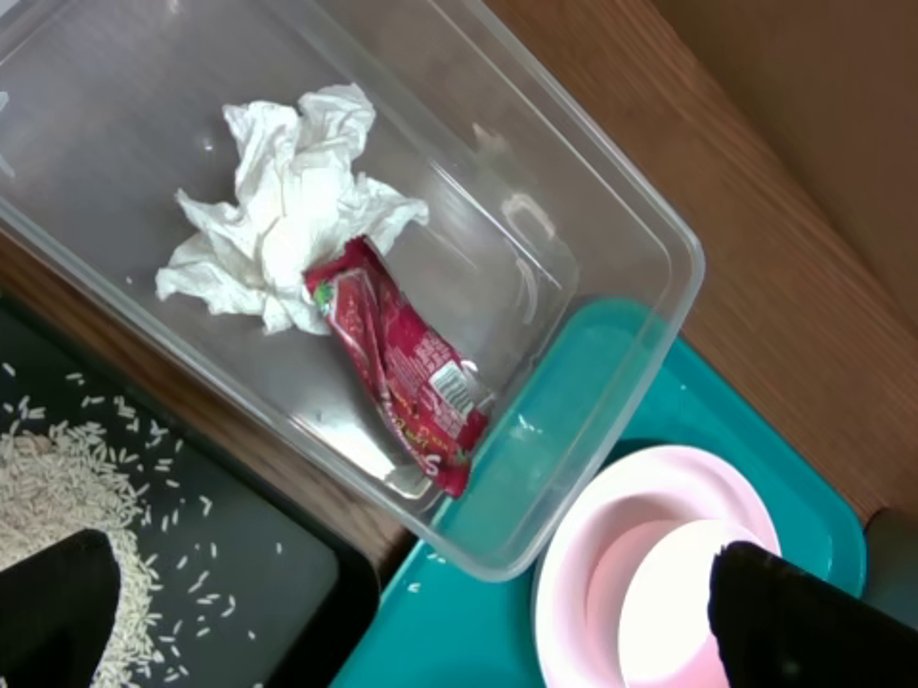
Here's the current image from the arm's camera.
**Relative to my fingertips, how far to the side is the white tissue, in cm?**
4.7 centimeters left

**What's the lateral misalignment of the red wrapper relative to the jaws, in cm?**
0.4 centimeters right

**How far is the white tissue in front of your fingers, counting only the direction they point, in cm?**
20.5 centimeters

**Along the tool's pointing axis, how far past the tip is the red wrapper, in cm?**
20.8 centimeters

